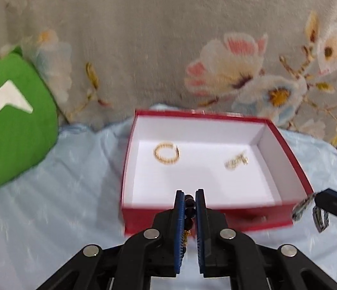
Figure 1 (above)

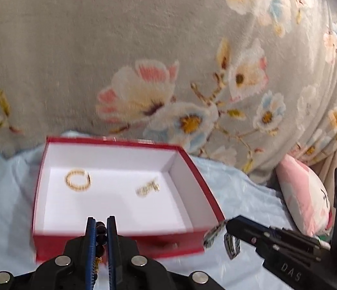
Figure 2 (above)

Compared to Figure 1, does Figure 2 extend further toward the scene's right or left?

Right.

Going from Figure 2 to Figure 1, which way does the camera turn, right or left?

Left.

